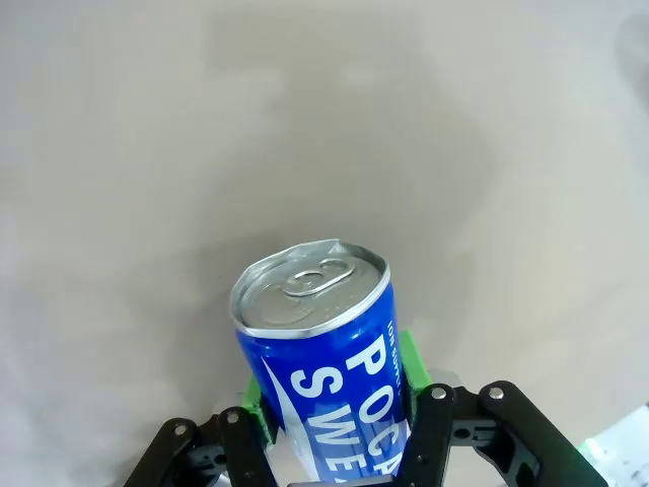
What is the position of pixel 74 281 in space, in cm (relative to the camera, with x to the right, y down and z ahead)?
(-10.4, 1.3, 13.3)

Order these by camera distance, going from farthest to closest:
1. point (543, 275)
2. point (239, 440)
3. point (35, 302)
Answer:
point (543, 275) → point (35, 302) → point (239, 440)

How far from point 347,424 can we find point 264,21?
0.462 feet

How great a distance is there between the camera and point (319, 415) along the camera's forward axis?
0.111 metres

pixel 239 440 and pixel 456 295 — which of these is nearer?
pixel 239 440

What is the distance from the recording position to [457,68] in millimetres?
132

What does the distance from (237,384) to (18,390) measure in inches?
5.12

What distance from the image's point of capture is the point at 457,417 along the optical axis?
10.0 cm

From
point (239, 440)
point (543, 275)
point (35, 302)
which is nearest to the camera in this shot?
point (239, 440)

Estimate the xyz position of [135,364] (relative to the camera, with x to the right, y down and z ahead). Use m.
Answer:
(-0.087, 0.054, 0.154)

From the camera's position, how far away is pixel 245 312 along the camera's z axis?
11.0 centimetres

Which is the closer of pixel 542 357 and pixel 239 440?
pixel 239 440

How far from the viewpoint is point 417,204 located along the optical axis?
15.3cm

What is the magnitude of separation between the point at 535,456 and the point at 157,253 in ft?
0.484

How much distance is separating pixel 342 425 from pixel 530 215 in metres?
0.140

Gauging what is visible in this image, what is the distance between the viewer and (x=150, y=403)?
165 mm

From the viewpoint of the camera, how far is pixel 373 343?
107mm

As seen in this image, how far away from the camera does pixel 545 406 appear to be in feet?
0.826

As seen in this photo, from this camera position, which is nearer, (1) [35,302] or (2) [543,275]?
(1) [35,302]

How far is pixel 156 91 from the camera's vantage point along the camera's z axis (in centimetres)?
11.3

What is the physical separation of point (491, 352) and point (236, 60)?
206mm

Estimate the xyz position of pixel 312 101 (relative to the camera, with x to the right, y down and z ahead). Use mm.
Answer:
(-2, -55, 127)

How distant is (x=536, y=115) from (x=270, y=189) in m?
0.131
